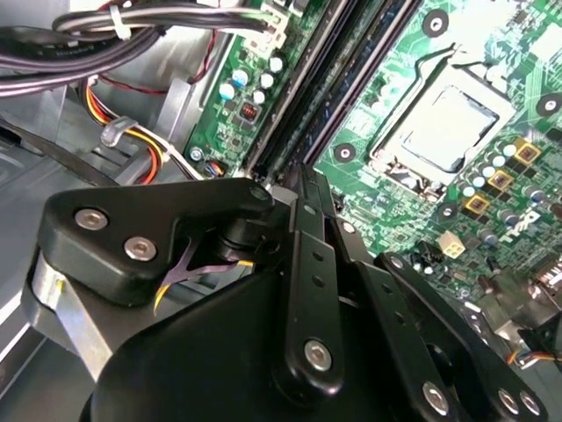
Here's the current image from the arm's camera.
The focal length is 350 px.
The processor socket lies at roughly 17.7 centimeters from the camera.
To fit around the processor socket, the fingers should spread 5.2 centimeters.
